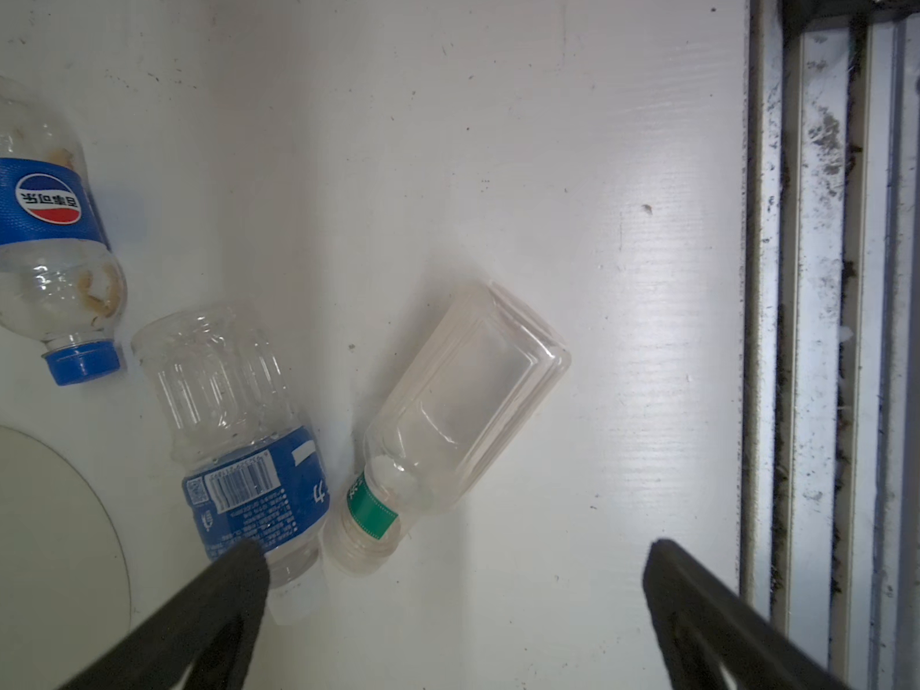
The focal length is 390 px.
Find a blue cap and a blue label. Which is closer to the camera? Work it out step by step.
Blue cap: pixel (82, 363), depth ≈ 22.2 cm
Blue label: pixel (259, 498), depth ≈ 18.8 cm
Compare the depths: 18.8 < 22.2
Closer: blue label
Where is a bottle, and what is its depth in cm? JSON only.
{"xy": [1, 153], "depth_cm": 20.4}
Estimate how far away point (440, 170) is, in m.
0.223
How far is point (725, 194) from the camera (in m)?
0.206
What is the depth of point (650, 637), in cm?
22.7
